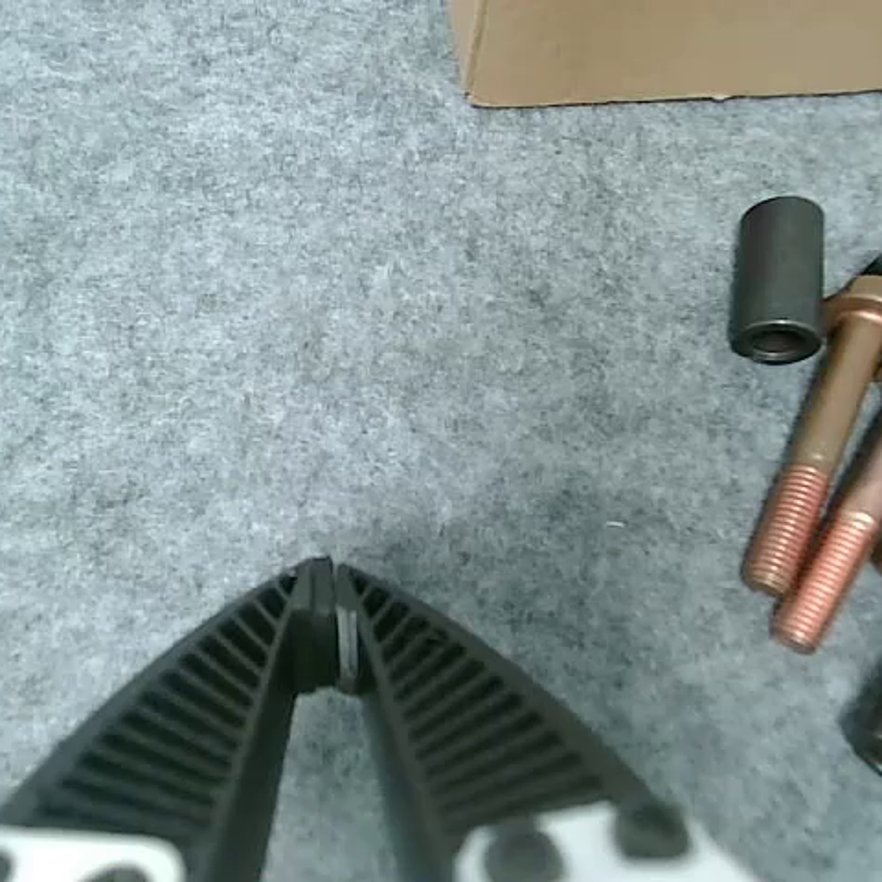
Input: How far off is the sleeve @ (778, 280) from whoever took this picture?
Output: That's 7 in.
